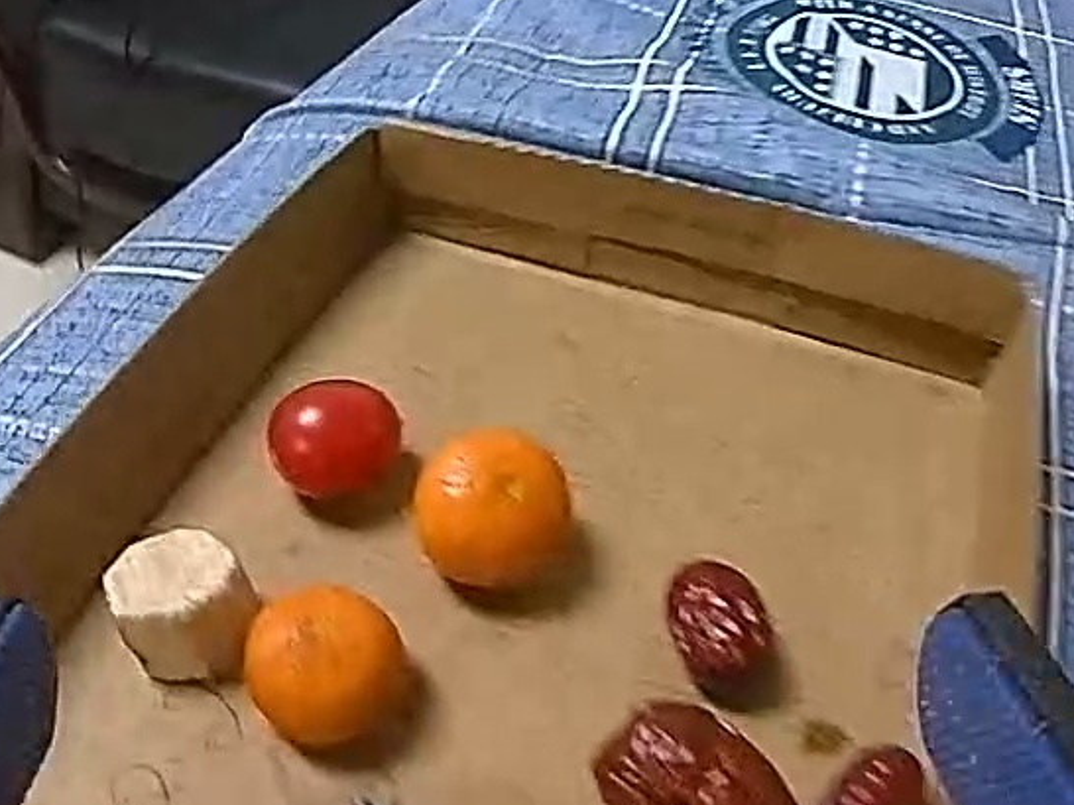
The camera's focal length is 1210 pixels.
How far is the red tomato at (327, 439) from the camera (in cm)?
28.4
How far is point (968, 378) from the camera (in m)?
0.334
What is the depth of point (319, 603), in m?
0.235
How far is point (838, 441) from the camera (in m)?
0.315
